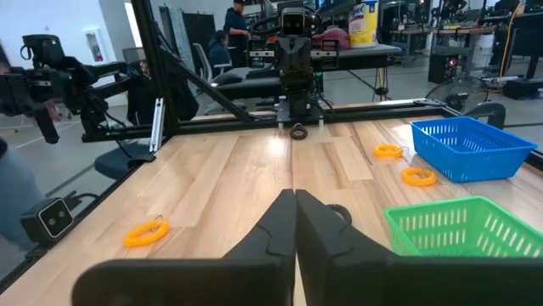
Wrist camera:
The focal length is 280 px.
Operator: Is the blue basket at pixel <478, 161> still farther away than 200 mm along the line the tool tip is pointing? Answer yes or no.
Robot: yes
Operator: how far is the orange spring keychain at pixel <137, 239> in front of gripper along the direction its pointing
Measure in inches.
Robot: Estimated 8.3 in.
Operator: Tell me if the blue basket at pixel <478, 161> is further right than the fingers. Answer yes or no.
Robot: yes
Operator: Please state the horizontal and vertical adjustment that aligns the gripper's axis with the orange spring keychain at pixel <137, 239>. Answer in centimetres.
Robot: The in-plane displacement from the gripper axis to the orange spring keychain at pixel <137, 239> amounts to 19.1 cm left and 18.3 cm down.
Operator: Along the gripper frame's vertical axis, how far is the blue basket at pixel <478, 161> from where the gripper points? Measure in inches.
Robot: The gripper's vertical error to the blue basket at pixel <478, 161>, expressed in its own frame, is 3.6 in down.
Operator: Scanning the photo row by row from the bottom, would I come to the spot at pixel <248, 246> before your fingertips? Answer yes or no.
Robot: Yes.
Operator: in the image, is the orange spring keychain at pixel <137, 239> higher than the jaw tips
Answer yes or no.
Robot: No.
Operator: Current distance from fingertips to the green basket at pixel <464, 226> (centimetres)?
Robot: About 28.1 cm from the green basket at pixel <464, 226>.
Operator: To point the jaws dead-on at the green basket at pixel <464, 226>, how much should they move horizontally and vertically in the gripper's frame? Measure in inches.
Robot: To center the green basket at pixel <464, 226> on the tool axis, the gripper moves 7.9 in right and 4.8 in down.
